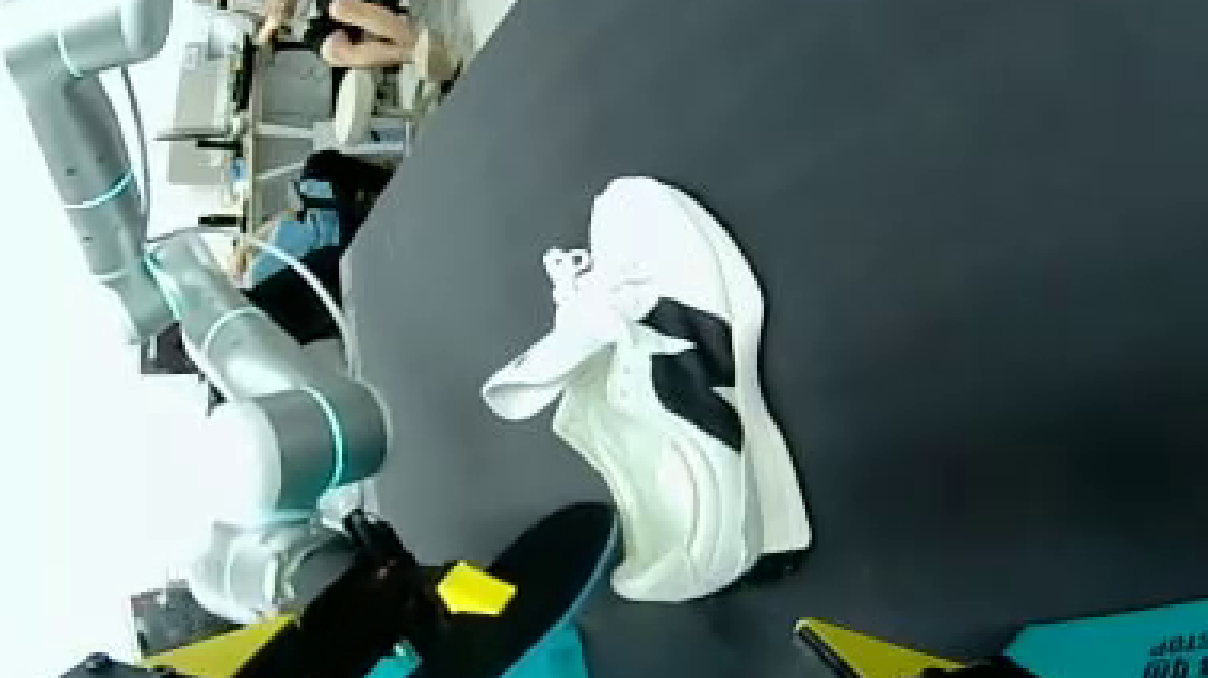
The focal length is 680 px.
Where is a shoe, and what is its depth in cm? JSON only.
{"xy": [643, 359], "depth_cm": 39.2}
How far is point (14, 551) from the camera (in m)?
2.325
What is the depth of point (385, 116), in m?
2.872
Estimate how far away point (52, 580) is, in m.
2.396
